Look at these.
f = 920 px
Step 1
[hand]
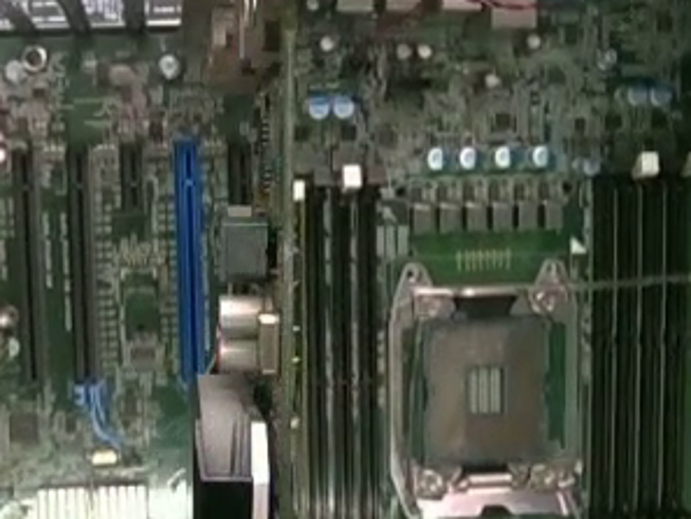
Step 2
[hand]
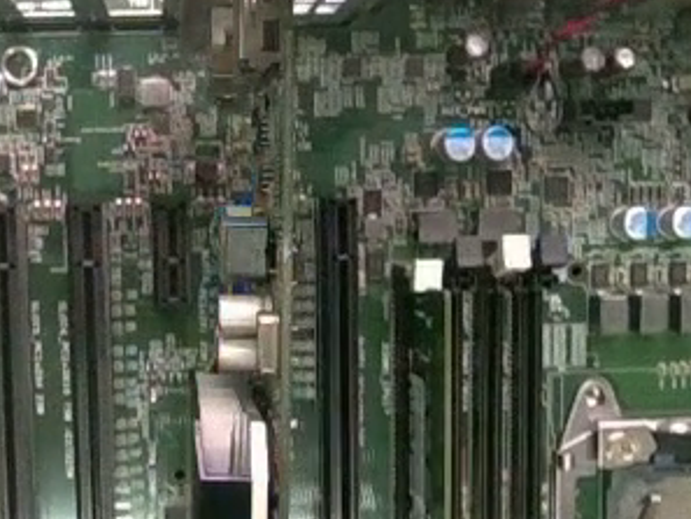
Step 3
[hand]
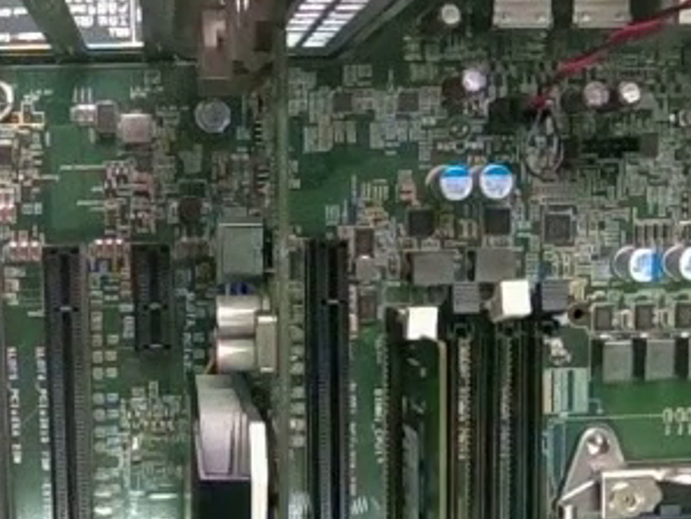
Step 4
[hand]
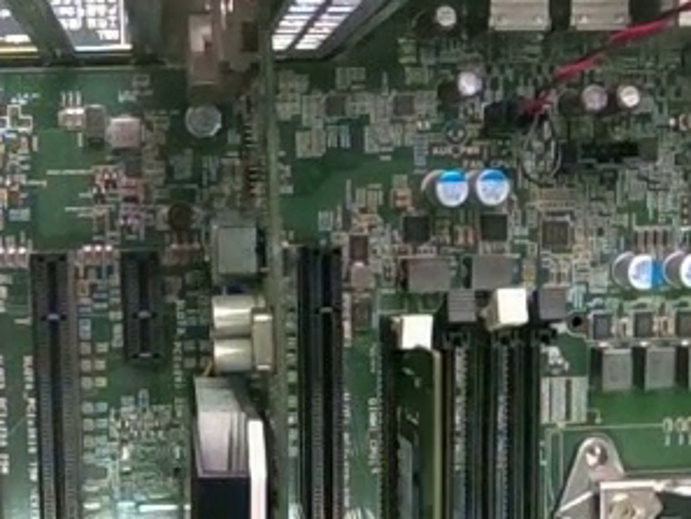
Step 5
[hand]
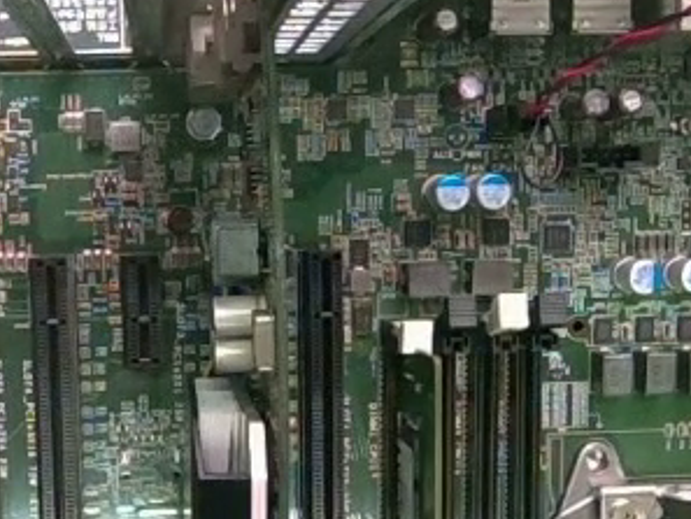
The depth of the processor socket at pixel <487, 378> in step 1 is 0.38 meters.
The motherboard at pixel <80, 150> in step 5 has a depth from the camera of 0.20 meters.
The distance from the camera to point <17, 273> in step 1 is 0.34 meters.
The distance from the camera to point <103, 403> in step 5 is 0.21 meters.
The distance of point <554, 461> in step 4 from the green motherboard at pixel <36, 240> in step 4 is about 0.13 meters.
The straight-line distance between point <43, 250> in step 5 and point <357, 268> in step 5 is 0.07 meters.
